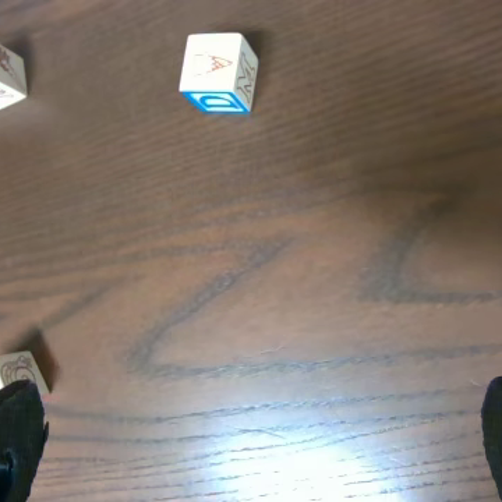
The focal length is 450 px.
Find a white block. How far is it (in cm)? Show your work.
Position in the image: (219, 75)
Endpoints: (216, 111), (221, 33)
Apparent size = sqrt((221 - 216)**2 + (111 - 33)**2) = 78 px
Real size ~ 3.8 cm
Depth = focal length * real size / apparent size = 450 * 3.8 / 78 = 21.9 cm
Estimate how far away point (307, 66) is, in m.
0.238
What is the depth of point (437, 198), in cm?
21.2
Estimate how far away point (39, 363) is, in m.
0.276
